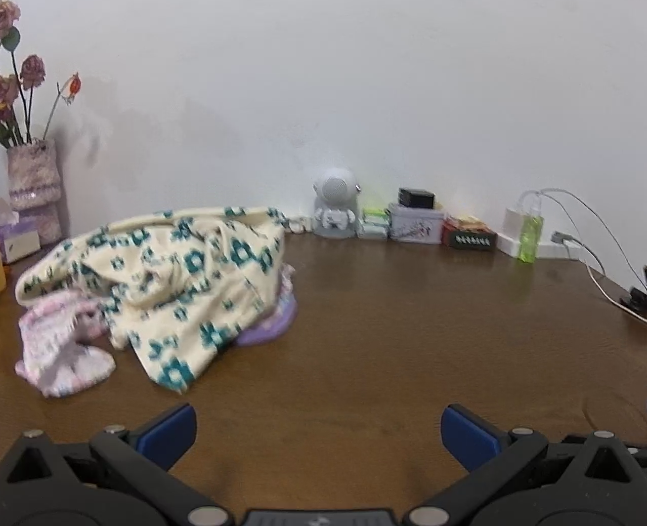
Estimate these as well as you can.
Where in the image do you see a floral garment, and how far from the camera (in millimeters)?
(179,277), 343 mm
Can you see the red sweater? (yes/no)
no
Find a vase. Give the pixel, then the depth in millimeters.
(34,187), 608 mm
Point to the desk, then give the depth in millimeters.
(396,335), 363 mm
